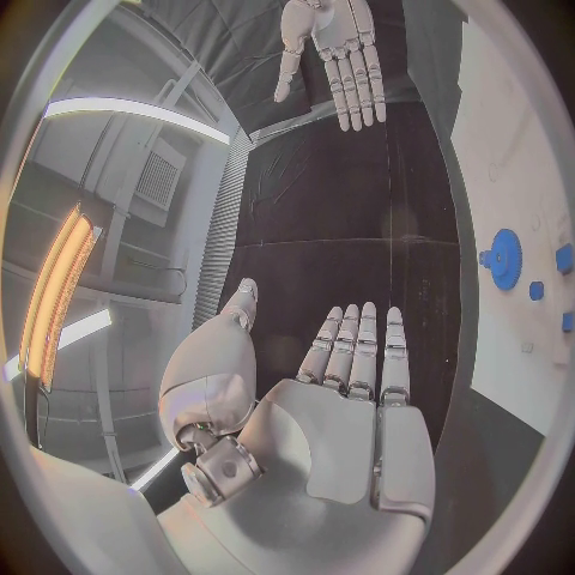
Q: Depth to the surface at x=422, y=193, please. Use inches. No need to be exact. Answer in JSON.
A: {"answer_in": 22}
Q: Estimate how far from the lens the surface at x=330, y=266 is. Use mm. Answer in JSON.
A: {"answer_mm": 750}
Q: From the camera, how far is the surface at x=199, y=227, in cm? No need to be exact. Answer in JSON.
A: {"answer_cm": 140}
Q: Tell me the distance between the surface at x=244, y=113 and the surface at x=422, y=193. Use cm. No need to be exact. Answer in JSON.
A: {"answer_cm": 120}
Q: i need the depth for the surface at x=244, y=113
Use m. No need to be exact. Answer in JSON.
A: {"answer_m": 0.89}
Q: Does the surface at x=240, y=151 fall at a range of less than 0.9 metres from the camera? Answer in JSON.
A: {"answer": false}
